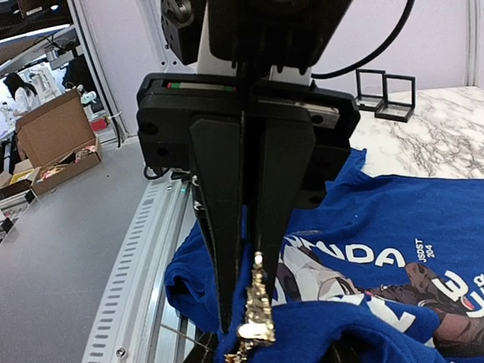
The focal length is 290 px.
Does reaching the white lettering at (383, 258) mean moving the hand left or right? right
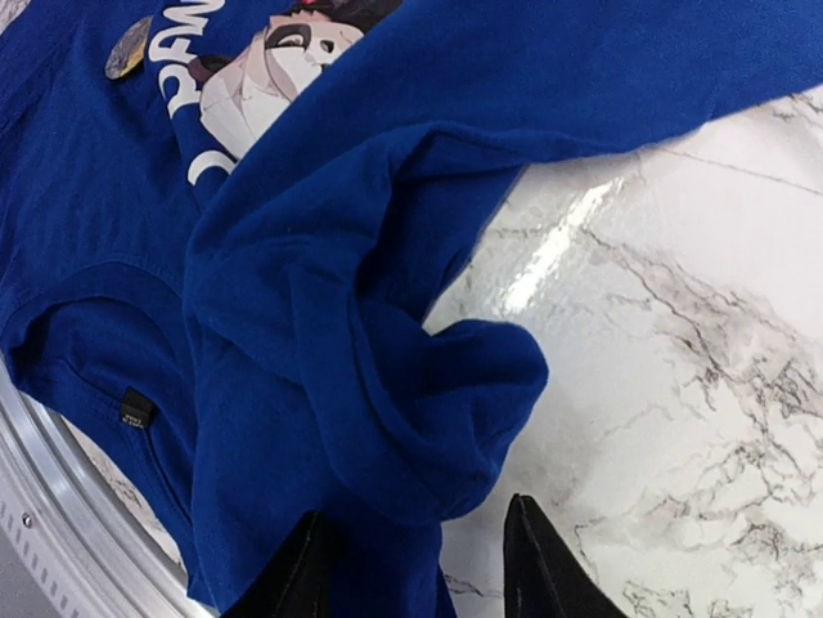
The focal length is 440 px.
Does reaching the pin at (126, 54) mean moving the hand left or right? left
